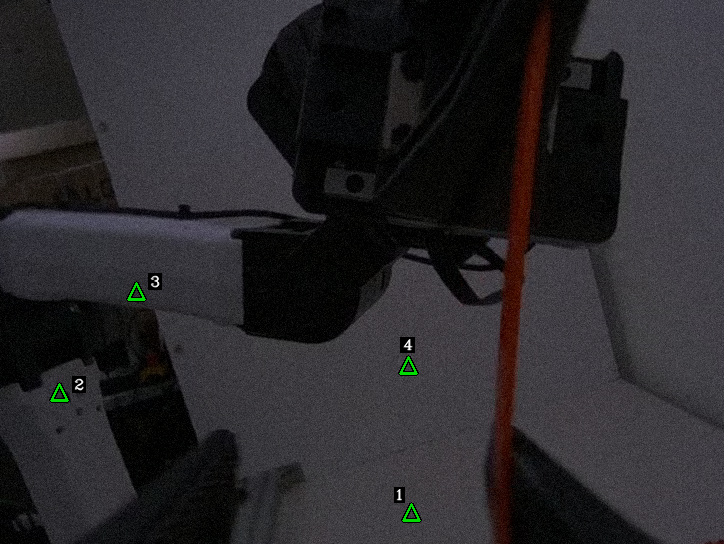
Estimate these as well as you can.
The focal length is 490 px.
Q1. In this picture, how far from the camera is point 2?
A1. Somewhere near 34.5 cm.

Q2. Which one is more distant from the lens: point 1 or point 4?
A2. Point 4 sits farther back.

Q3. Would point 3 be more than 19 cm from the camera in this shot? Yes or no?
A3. Yes.

